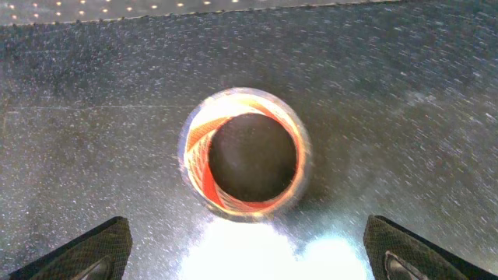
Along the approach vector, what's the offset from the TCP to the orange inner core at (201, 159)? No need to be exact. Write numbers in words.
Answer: Ninety-seven millimetres
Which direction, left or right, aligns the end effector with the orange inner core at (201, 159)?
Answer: Left
